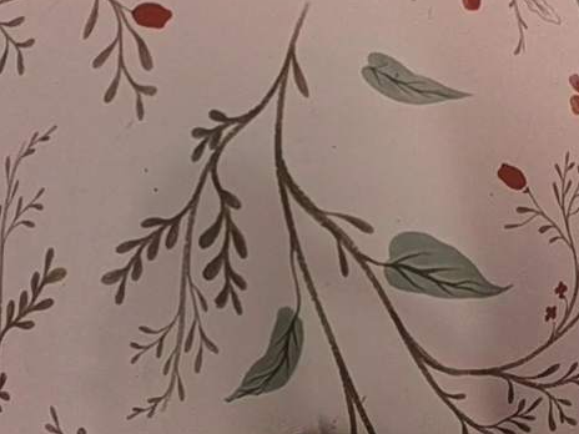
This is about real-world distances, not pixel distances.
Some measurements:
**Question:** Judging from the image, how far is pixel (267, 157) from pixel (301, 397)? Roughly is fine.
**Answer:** Approximately 6 centimeters.

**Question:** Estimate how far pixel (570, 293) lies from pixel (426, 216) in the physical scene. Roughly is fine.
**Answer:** Estimated: 5 centimeters.

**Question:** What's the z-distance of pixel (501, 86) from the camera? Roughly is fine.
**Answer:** Around 10 centimeters.

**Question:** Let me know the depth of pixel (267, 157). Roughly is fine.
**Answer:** I'd estimate 10 centimeters.

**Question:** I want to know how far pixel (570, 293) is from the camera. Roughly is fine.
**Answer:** 9 centimeters from the camera.

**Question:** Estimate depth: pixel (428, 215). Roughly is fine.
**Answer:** The camera is 10 centimeters from pixel (428, 215).

